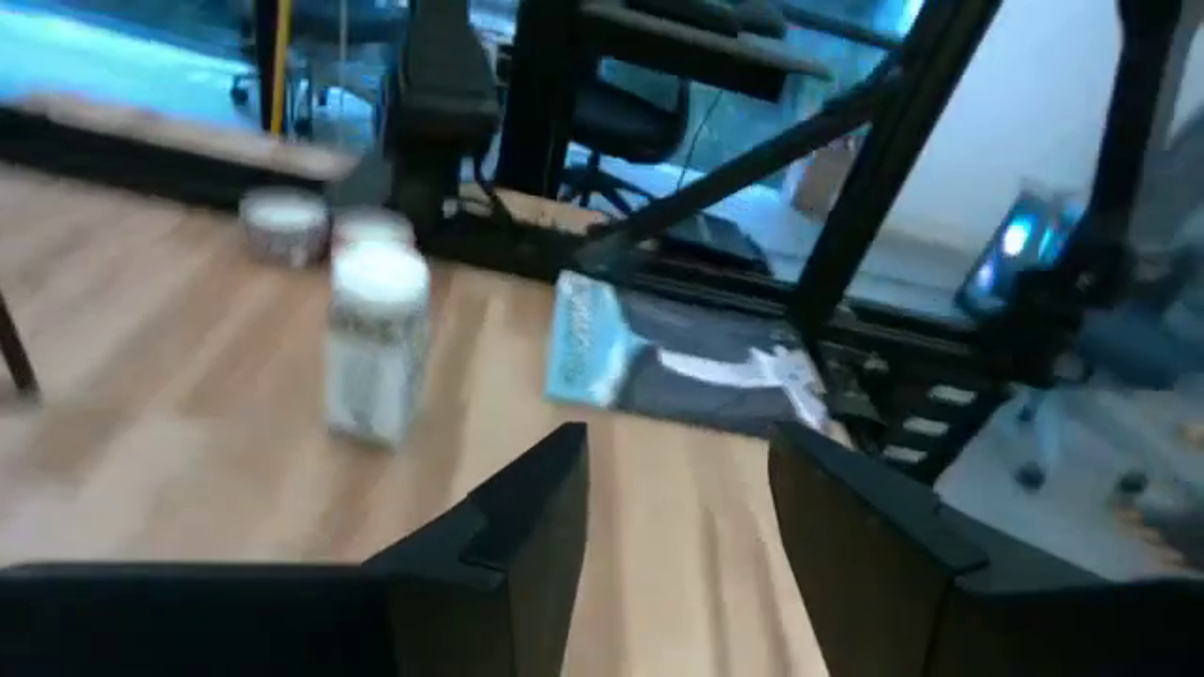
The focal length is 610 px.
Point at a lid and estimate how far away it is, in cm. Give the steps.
Location: (382, 275)
Opposite edges: (333, 277), (427, 277)
Size in pixels = 427 - 333 = 94 px
Physical size ≈ 4.4 cm
Depth = focal length * physical size / size in pixels = 610 * 4.4 / 94 = 28.6 cm
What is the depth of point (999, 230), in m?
2.79
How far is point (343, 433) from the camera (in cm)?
35.1
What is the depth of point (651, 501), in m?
0.37
